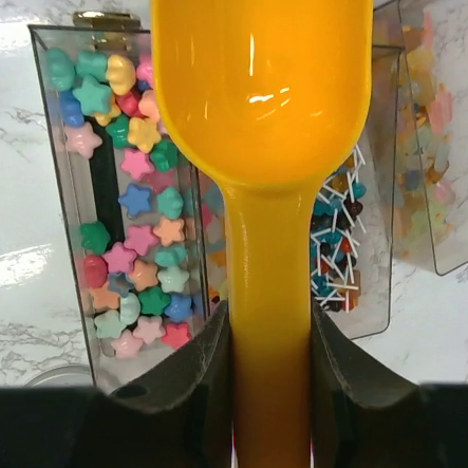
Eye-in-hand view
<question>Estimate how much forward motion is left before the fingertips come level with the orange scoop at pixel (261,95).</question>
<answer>About 2.1 centimeters, forward only.</answer>
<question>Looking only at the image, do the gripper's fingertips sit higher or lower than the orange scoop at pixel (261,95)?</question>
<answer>In the image, the gripper's fingertips appear lower than the orange scoop at pixel (261,95).</answer>
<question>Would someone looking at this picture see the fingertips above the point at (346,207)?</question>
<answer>No.</answer>
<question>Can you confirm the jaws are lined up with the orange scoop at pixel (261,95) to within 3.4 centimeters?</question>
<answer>No.</answer>
